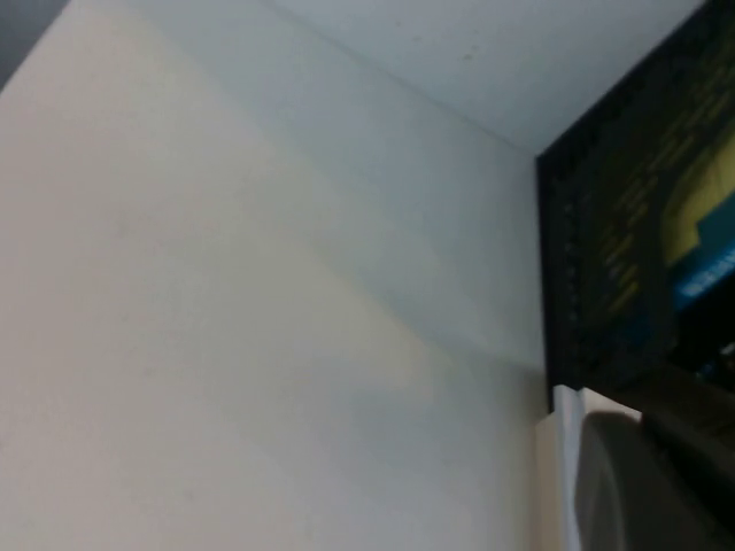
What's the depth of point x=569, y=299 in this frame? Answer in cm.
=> 49 cm
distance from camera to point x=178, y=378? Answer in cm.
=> 33 cm
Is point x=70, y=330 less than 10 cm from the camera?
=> No
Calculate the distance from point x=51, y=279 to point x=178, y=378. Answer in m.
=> 0.07 m
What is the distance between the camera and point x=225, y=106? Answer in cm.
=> 44 cm
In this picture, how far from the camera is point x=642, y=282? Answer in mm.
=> 435 mm
